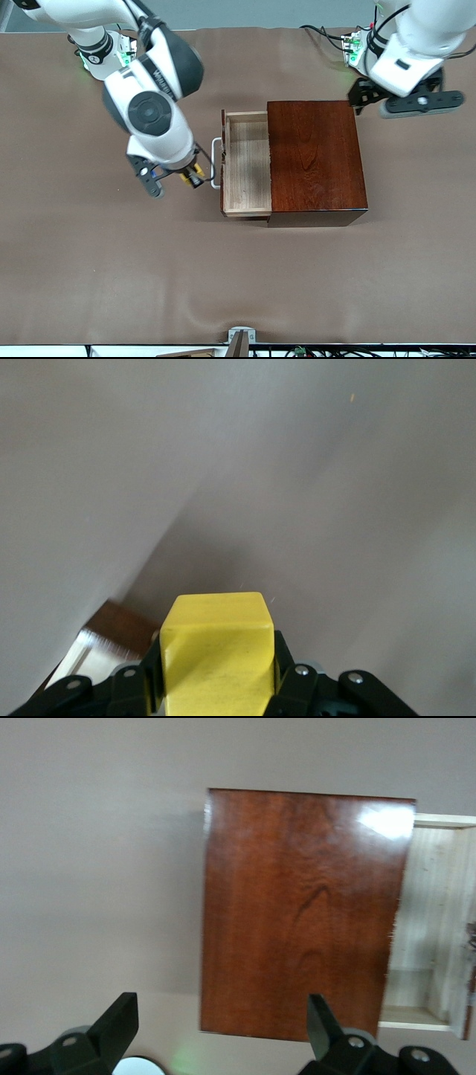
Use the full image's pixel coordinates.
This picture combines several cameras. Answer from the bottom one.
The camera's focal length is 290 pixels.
Give the depth of pixel <92, 739> relative to the camera. (in millimetres) Return JSON.
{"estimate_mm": 567}
Which is the more faraway one, the box at <305, 910> or pixel <156, 830>? Return JSON.
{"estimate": "pixel <156, 830>"}
Tell me how far into the scene pixel <276, 860> sits, measured from the camera. (in millimetres) Return JSON.
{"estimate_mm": 373}
Estimate the depth separation of pixel <38, 731> relative to pixel <365, 872>. (in millimetres) Return JSON.
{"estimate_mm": 205}
How far does the camera sit from pixel <264, 866>, in millimetres? Return JSON.
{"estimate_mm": 375}
